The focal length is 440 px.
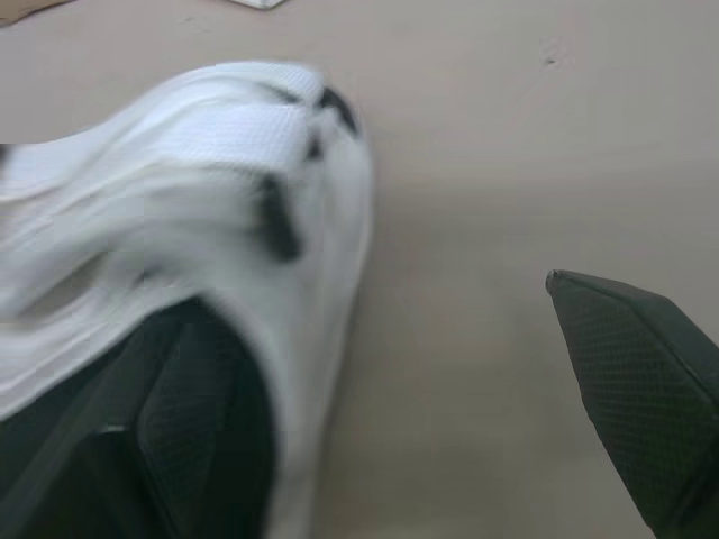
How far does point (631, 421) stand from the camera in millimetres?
71

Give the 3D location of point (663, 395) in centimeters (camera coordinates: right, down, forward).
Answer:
(4.4, 1.9, 6.4)

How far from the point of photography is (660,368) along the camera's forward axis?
0.211ft

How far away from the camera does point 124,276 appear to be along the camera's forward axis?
0.294 ft

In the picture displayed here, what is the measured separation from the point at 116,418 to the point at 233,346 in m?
0.027

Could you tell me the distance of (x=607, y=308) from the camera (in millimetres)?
77

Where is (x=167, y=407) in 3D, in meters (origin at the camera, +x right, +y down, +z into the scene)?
(-0.029, 0.021, 0.065)

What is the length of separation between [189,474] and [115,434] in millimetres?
17

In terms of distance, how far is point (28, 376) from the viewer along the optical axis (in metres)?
0.091

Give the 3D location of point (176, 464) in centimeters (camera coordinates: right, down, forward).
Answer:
(-2.8, 3.0, 6.6)

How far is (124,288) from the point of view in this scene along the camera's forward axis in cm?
8.9

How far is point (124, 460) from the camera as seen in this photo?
0.189ft

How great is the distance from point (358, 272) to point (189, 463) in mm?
73

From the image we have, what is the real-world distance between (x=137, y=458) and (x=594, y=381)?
7.8cm

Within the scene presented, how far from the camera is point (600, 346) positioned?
3.13 inches

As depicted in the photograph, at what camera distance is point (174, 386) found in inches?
2.67
